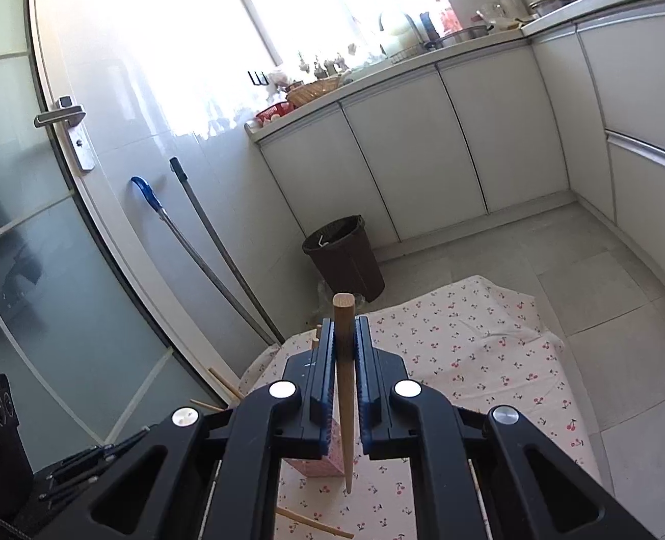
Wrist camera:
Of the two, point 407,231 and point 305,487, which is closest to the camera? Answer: point 305,487
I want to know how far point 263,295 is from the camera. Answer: Roughly 41.6 in from the viewpoint.
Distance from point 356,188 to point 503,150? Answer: I get 24.4 in.
